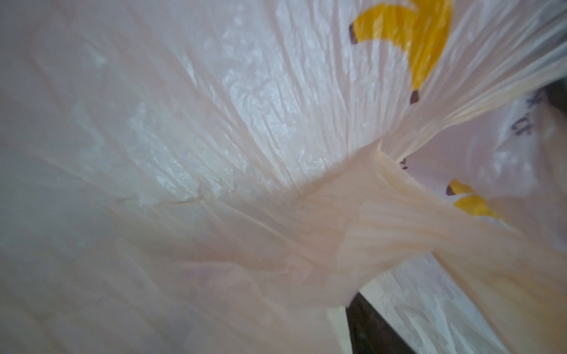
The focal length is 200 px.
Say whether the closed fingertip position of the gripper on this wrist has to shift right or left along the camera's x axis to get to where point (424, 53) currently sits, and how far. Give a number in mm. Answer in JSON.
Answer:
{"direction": "right", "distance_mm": 58}

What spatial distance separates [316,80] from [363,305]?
0.277ft

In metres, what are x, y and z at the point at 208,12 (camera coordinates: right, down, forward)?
(-0.020, -0.050, 0.060)

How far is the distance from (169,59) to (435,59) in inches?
3.87

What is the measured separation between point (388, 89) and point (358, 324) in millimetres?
90

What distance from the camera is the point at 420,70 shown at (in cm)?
7.9

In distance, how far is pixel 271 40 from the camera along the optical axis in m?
0.068

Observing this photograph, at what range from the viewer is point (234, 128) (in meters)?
0.069

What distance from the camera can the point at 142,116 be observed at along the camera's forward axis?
7.0 cm

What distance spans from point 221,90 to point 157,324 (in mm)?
80

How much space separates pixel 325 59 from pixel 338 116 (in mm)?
20

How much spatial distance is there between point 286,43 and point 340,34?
0.020m

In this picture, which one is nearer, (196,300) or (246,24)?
(246,24)

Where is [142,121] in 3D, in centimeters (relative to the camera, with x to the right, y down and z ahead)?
(-4.7, -2.1, 7.0)

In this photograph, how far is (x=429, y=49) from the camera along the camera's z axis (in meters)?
0.075

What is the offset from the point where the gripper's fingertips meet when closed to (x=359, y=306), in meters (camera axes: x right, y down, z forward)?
(0.035, -0.006, -0.015)

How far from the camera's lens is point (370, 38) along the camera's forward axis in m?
0.072

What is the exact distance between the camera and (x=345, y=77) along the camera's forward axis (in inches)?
3.04

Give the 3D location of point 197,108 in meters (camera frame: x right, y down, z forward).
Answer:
(-0.026, -0.024, 0.065)

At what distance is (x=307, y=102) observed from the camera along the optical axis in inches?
2.77

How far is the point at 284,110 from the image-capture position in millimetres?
71

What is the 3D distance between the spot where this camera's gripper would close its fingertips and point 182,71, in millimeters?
96
